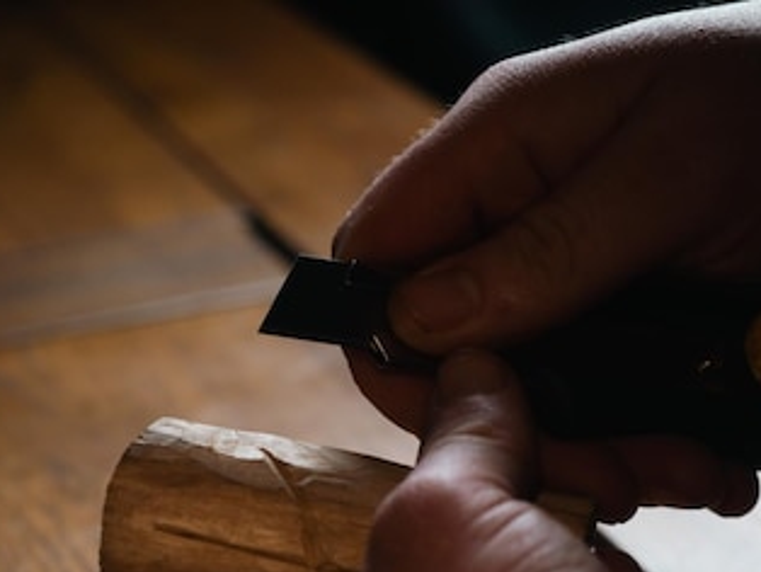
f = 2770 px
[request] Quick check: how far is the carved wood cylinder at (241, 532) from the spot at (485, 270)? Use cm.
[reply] ~9.8 cm
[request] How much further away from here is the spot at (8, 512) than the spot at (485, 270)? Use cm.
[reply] ~15.3 cm
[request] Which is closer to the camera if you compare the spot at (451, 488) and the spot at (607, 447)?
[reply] The spot at (451, 488)
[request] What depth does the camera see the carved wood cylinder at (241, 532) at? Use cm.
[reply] ~63.5 cm
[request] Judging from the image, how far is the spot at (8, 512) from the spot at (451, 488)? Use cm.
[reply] ~25.6 cm
